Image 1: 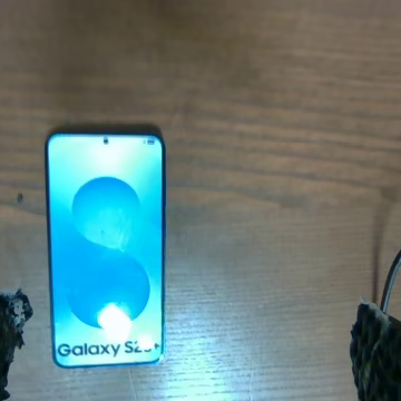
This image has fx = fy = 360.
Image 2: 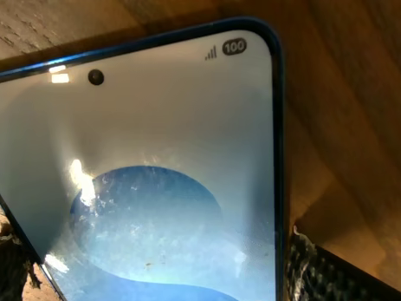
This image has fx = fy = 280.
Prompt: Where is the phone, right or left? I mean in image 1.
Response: left

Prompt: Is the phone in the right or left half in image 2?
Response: left

